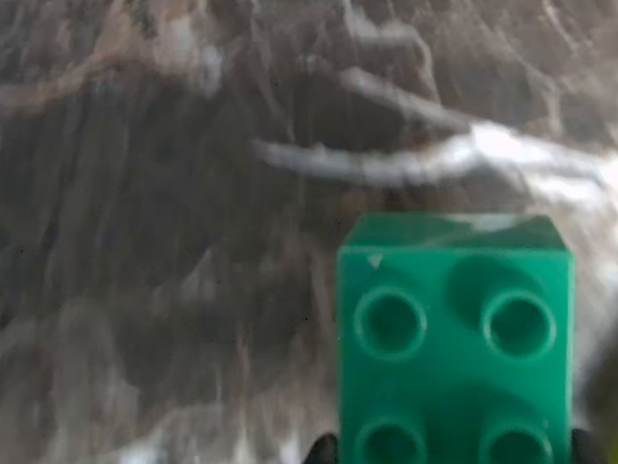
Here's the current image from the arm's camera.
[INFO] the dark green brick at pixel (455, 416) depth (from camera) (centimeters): 8.0
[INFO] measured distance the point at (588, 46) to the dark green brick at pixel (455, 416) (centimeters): 7.5
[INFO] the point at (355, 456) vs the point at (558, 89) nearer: point at (355, 456)
